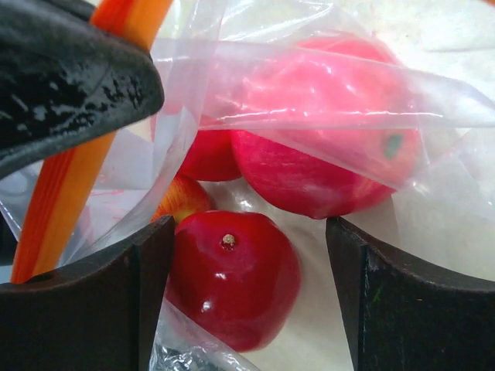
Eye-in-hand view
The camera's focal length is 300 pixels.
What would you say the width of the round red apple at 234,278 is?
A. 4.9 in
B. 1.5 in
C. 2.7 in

C

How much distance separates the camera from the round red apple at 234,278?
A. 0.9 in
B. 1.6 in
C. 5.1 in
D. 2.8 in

C

